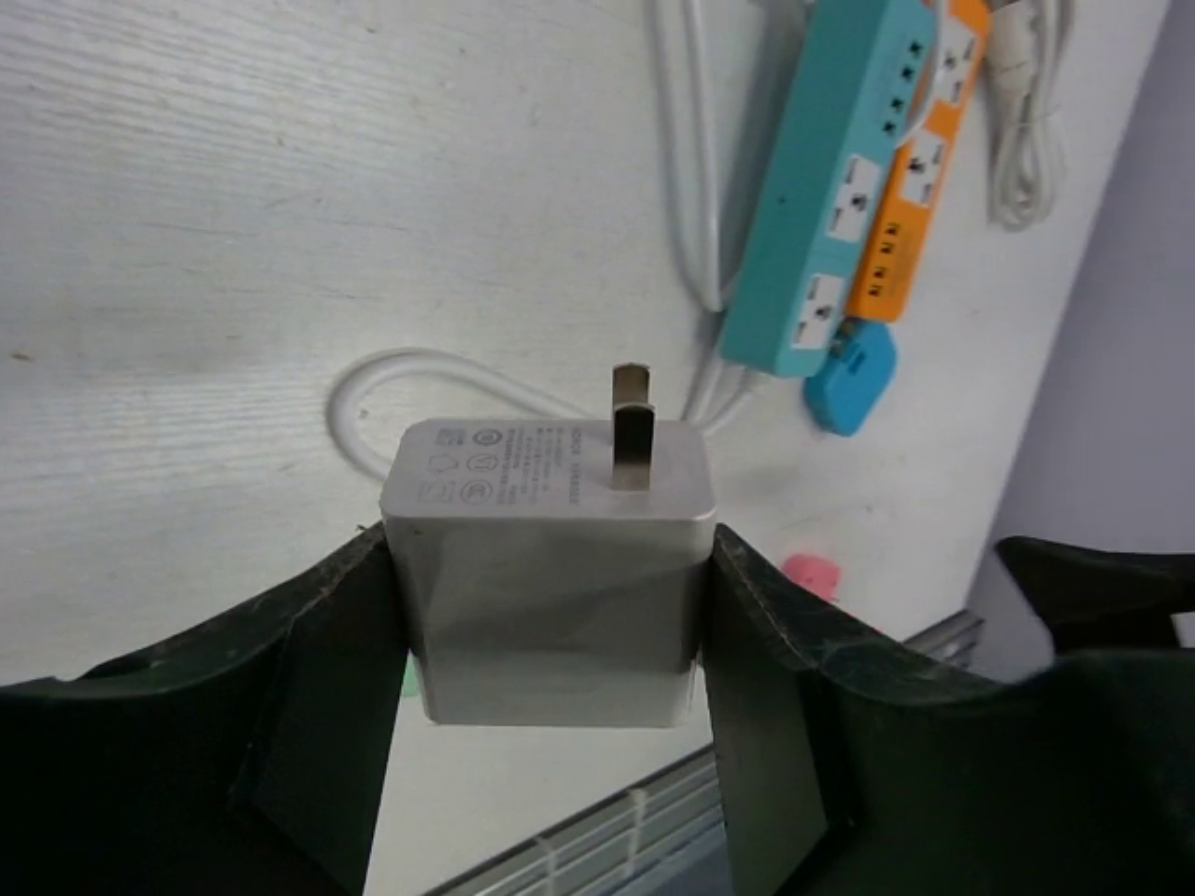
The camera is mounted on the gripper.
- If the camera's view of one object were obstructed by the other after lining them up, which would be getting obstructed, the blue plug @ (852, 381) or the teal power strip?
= the blue plug
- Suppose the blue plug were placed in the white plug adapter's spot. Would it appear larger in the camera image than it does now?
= yes
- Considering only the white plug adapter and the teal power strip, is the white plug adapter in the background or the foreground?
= the foreground
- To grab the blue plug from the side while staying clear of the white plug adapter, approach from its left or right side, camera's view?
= right
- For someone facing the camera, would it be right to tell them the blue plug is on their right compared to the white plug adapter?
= no
